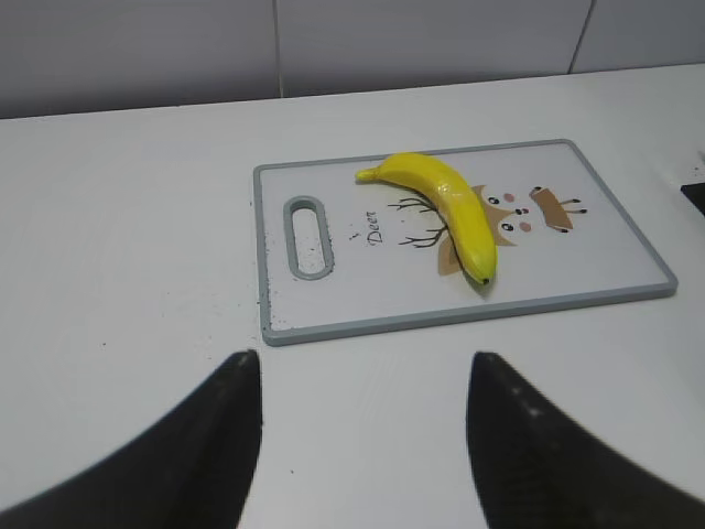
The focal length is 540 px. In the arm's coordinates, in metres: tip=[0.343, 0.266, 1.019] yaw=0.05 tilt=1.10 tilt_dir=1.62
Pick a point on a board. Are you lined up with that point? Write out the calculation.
Board: pixel (372, 269)
Where the gripper would land if it went straight down: below the image
Error right in the image ≈ 0.013 m
Error up in the image ≈ 0.262 m
Image right, in the arm's axes = (cos(yaw), sin(yaw)) = (cos(0.05), sin(0.05)) = (0.999, 0.050)
Image up, in the arm's axes = (-sin(yaw), cos(yaw)) = (-0.050, 0.999)
Move = error right * image right + error up * image up = 0.013 * (0.999, 0.050) + 0.262 * (-0.050, 0.999) = (0.000, 0.262) m
Target = tip + move = (0.343, 0.266) + (0.000, 0.262) = (0.343, 0.528) m
Distance to move = sqrt(0.000^2 + 0.262^2) = 0.262 m
Lined up (within 0.02 m)? 0.262 >= 0.02, so no
